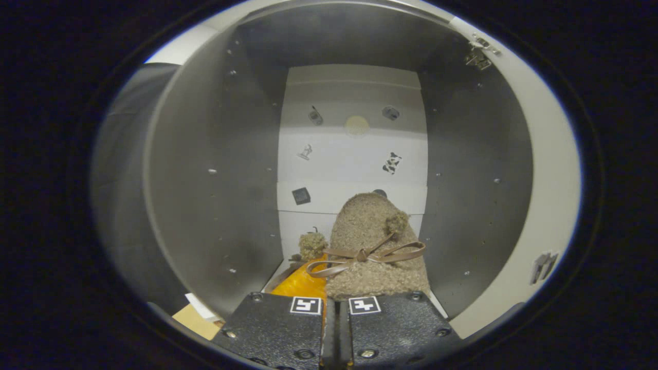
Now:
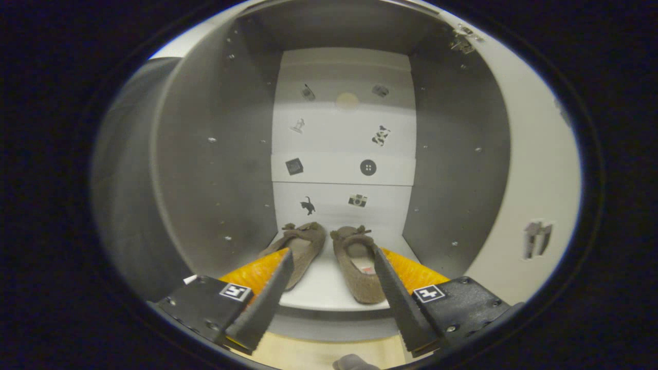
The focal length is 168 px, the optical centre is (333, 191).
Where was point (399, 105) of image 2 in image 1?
[410, 129]
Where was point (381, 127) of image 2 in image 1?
[392, 154]
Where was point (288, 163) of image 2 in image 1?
[294, 192]
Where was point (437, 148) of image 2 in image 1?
[451, 177]
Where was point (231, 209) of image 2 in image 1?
[235, 243]
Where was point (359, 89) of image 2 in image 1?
[369, 112]
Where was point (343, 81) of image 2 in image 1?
[352, 104]
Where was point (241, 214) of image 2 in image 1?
[245, 247]
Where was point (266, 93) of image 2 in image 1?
[270, 116]
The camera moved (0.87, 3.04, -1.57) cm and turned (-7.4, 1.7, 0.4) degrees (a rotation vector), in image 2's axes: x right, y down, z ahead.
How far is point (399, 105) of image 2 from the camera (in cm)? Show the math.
Same point in image 1: (410, 129)
Lens distortion: too large to triangulate
Depth by eye ~ 33.9 cm
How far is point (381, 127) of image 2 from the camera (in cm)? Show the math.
Same point in image 1: (392, 154)
Lens distortion: too large to triangulate
Depth by eye ~ 35.6 cm
